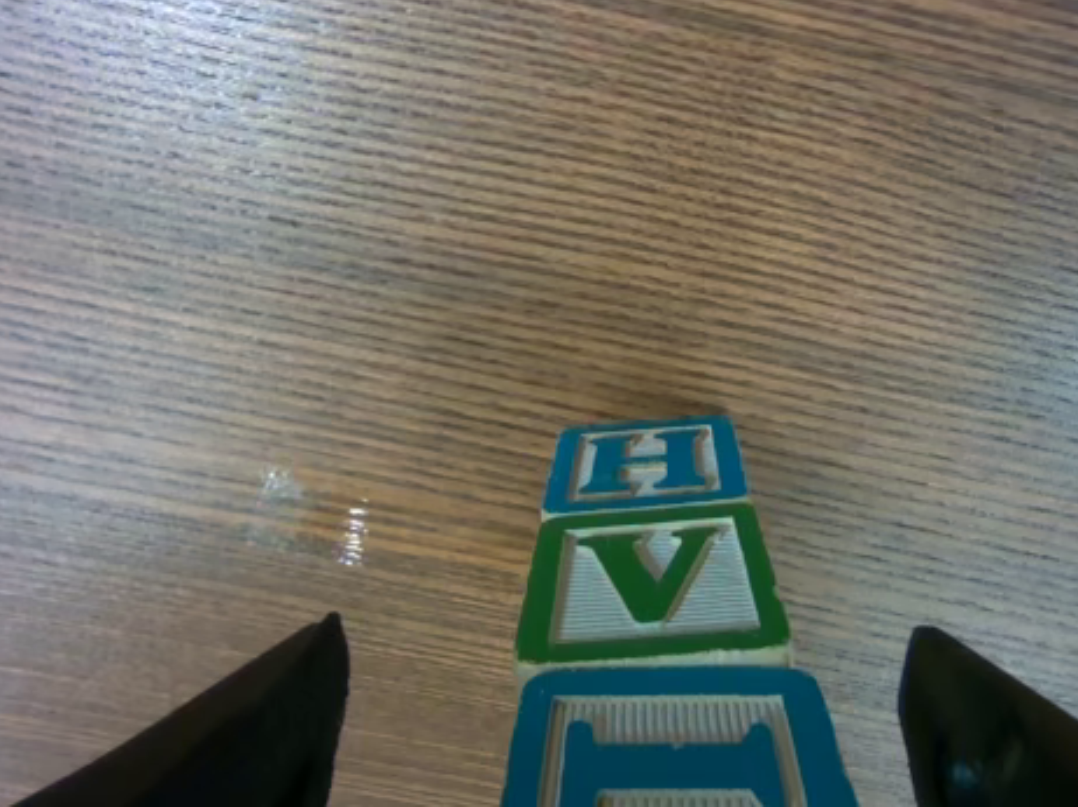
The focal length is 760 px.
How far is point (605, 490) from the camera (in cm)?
11.0
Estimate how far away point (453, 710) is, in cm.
15.8
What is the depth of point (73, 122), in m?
0.116
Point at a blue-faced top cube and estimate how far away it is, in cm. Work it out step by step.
Location: (626, 465)
Edge pixels: (552, 472), (738, 456)
Apparent span = sqrt((738 - 552)**2 + (472 - 456)**2) = 187 px
True span ~ 2.9 cm
Distance from the camera = focal length * true span / apparent span = 760 * 2.9 / 187 = 11.8 cm
